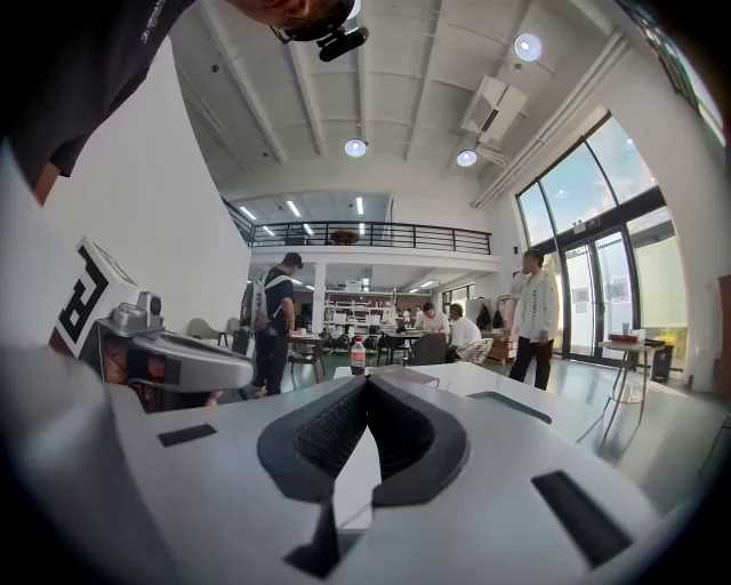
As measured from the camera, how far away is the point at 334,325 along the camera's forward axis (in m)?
4.21

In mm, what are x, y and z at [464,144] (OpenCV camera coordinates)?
(2616, -3952, 3418)

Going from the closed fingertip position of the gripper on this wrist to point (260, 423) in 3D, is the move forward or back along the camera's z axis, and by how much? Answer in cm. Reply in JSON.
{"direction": "back", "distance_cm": 5.8}

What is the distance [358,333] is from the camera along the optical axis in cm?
418.8

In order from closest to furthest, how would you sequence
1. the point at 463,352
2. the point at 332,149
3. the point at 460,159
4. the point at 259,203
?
1. the point at 463,352
2. the point at 460,159
3. the point at 332,149
4. the point at 259,203

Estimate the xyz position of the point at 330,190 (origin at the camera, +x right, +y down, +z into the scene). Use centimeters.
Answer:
(-101.9, -287.9, 442.6)

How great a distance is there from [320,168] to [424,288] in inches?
219.89

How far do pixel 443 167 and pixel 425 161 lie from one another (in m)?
0.64

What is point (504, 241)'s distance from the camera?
3.96 metres

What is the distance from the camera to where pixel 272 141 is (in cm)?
331.4

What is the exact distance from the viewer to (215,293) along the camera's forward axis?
1969 millimetres

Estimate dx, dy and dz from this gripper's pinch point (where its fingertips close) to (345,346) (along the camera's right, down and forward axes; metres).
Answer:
(-0.480, 1.215, 3.750)

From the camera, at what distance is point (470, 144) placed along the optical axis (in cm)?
331.9

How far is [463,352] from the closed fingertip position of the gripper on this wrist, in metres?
2.06

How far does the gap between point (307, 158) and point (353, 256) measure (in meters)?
3.43

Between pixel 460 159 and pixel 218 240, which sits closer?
pixel 218 240

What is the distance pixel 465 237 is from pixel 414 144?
3.06 meters

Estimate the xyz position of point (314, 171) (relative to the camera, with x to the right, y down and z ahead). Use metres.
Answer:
(-1.518, -3.504, 4.342)

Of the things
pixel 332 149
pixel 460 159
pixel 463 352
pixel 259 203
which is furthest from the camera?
pixel 259 203

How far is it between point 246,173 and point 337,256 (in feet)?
14.18

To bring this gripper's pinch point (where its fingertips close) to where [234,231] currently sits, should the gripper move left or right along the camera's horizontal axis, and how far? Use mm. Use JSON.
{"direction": "left", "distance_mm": 2100}

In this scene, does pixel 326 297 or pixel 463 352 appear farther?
pixel 326 297

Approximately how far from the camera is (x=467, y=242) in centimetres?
459.8

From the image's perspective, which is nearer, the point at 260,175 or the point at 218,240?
the point at 218,240

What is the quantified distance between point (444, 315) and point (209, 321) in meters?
3.48

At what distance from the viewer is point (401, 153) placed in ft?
14.10

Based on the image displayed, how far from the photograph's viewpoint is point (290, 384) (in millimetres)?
2199
